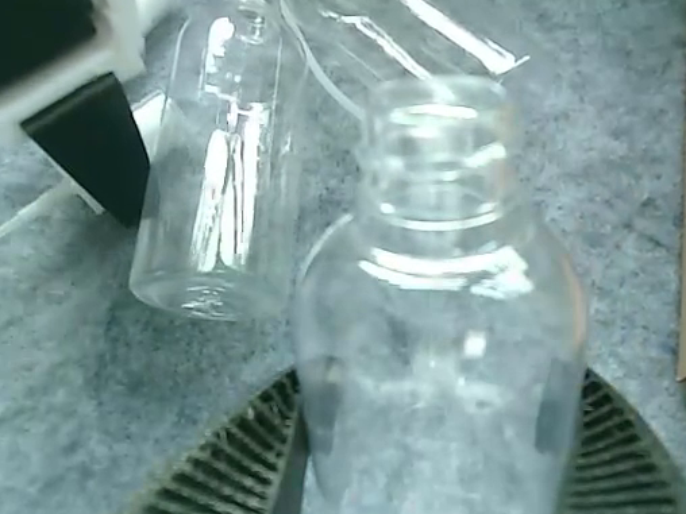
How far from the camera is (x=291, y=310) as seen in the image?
7.33 inches

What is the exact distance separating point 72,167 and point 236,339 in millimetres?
64

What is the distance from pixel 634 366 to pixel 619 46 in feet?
0.378

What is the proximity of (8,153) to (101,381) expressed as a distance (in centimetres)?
9.5

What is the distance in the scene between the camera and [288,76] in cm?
20.8

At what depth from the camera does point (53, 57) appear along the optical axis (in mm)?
134

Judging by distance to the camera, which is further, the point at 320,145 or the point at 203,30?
the point at 203,30

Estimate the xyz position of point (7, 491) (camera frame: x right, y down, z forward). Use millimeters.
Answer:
(-91, 64, 174)

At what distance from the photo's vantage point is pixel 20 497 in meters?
0.173

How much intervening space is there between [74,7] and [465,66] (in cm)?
12.9

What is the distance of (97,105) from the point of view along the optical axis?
5.82 inches

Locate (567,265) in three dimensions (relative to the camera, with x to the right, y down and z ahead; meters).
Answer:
(0.067, 0.002, 0.177)

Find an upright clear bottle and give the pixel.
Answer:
(439,294)

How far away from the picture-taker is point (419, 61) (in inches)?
8.53

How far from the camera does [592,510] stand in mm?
83

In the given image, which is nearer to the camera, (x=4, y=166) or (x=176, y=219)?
(x=176, y=219)

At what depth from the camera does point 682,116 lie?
19.4 centimetres

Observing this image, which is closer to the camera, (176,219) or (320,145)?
(176,219)
